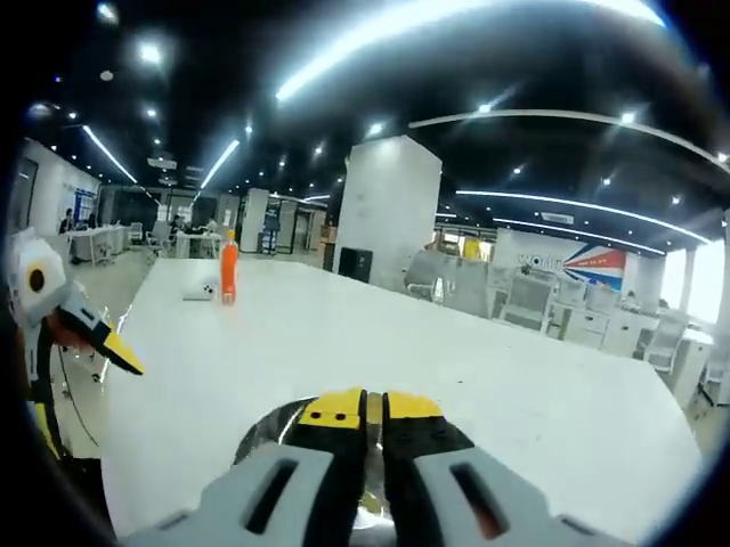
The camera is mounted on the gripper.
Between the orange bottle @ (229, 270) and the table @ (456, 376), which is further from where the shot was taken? the orange bottle
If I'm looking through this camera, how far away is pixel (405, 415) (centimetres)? about 8 cm
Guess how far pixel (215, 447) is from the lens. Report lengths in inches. about 7 in
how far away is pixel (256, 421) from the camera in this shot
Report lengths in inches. about 10 in
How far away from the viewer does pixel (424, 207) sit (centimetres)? about 340 cm
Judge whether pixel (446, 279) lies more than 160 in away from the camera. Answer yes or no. no
